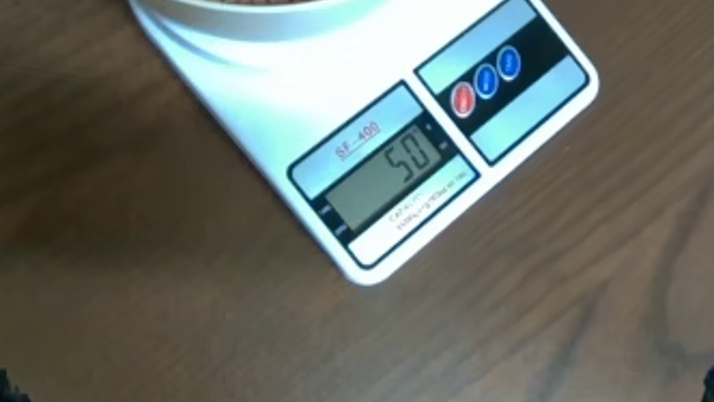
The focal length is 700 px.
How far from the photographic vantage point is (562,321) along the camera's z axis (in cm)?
30.7

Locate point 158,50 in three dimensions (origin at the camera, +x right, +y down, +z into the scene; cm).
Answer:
(-9.1, -6.9, 31.9)

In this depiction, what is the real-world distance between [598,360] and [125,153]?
0.225 m

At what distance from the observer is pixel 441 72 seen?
12.22 inches

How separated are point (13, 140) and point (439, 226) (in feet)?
0.617

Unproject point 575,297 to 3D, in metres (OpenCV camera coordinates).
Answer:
(0.097, 0.043, 0.310)

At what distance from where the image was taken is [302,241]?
0.305 m

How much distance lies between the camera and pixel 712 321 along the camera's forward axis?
0.313 metres

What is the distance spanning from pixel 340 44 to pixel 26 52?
14.2 cm

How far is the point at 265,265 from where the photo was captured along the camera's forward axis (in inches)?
11.85

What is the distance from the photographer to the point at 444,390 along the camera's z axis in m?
0.296

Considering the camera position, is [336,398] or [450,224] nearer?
[336,398]

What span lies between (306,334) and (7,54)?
0.183 metres

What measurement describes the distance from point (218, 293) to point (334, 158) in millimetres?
75

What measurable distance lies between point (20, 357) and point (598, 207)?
0.843ft

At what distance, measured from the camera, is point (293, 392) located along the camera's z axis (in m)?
0.290

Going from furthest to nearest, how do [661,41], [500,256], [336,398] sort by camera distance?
[661,41], [500,256], [336,398]

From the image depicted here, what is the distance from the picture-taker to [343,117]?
300mm

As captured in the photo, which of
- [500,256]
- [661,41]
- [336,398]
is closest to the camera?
[336,398]

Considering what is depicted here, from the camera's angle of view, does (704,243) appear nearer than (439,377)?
No

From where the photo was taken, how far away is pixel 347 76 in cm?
30.3

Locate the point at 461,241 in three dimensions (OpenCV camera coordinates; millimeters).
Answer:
(46, 18, 312)

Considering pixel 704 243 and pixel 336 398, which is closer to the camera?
pixel 336 398
